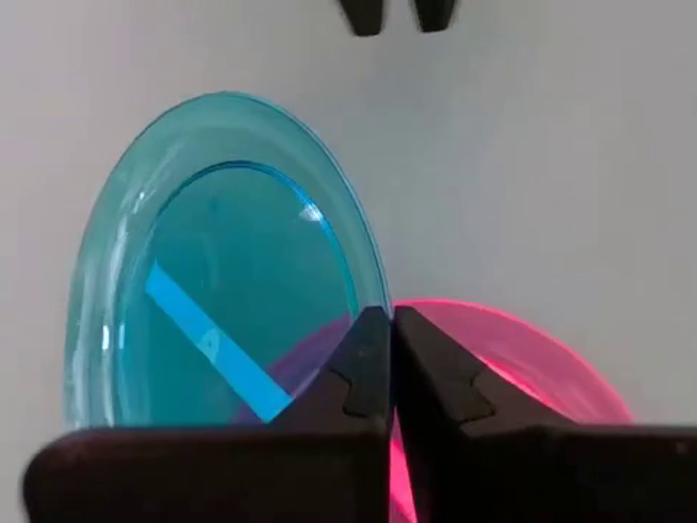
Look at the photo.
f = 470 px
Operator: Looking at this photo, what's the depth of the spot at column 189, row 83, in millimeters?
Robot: 219 mm
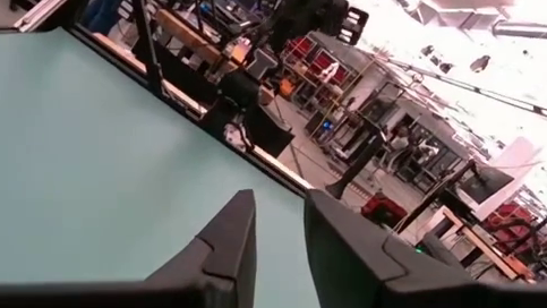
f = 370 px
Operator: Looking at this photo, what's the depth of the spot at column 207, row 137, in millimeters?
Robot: 775 mm
